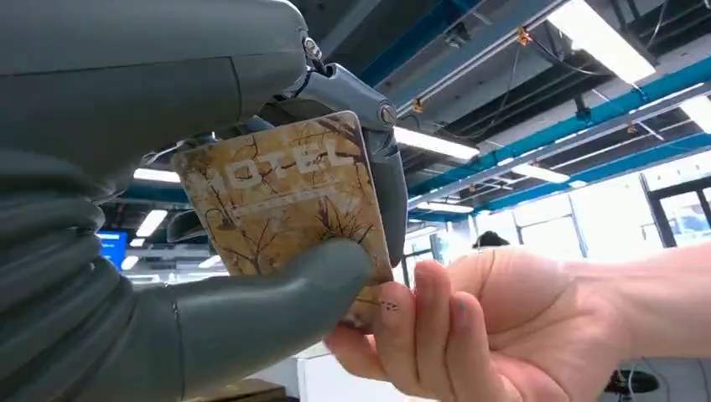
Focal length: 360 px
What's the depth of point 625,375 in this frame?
1749 mm

